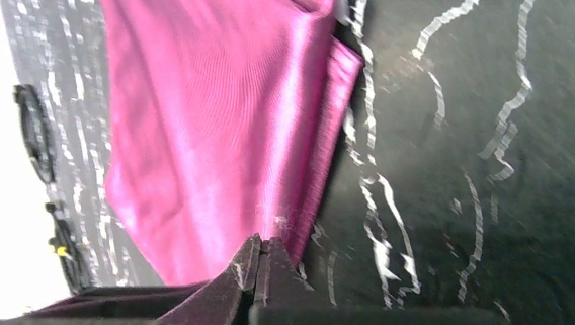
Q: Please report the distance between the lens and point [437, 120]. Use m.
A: 0.138 m
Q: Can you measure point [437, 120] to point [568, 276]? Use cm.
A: 5.7 cm
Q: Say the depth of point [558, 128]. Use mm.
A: 112 mm
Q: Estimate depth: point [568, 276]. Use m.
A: 0.115 m
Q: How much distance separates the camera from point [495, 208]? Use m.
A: 0.128 m
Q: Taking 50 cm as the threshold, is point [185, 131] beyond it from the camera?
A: no
